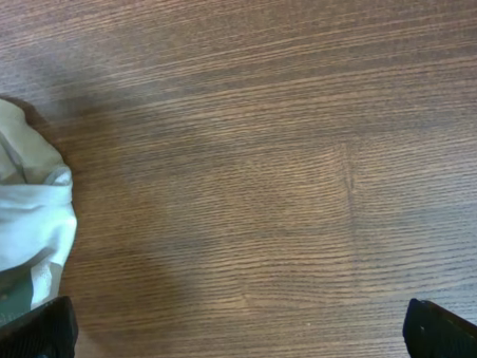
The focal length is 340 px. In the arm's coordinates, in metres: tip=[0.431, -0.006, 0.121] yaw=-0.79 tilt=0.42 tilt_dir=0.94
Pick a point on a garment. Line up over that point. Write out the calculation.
Garment: at (3, 226)
Spot straight below the gripper: (263, 238)
Offset right in the picture ≈ -0.160 m
Offset up in the picture ≈ 0.009 m
Picture right, in the arm's axes = (cos(yaw), sin(yaw)) = (cos(-0.79), sin(-0.79)) = (0.704, -0.710)
Picture up, in the arm's axes = (-sin(yaw), cos(yaw)) = (0.710, 0.704)
Move = offset right * picture right + offset up * picture up = -0.160 * (0.704, -0.710) + 0.009 * (0.710, 0.704) = (-0.106, 0.120) m
New position = tip + move = (0.431, -0.006) + (-0.106, 0.120) = (0.325, 0.114) m
Distance to move = sqrt((-0.106)^2 + 0.120^2) = 0.160 m
Lined up before the move (within 0.02 m)? 0.160 >= 0.02, so no
